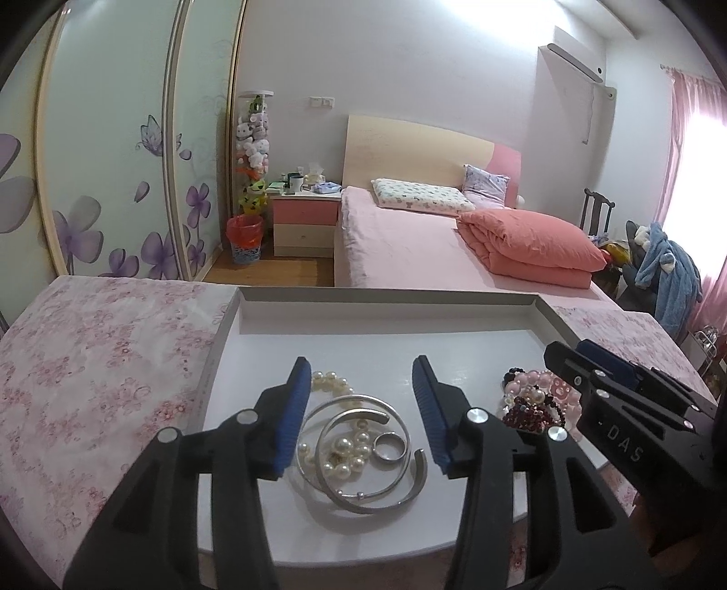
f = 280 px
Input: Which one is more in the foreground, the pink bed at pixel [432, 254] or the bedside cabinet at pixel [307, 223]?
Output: pink bed
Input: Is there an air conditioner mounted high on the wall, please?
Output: Yes, there is.
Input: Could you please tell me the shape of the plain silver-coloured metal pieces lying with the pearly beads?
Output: They are round, like rings or open hoops.
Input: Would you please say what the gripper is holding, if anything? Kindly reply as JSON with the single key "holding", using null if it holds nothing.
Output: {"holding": null}
